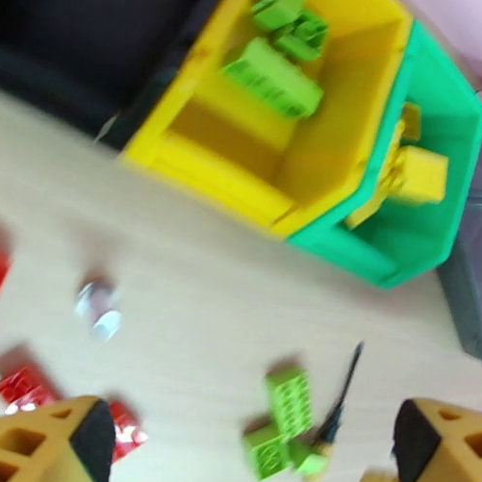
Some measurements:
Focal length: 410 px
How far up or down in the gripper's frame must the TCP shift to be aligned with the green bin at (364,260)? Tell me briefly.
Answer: Go 77 mm down.
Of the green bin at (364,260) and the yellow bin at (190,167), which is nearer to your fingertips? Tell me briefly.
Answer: The yellow bin is nearest.
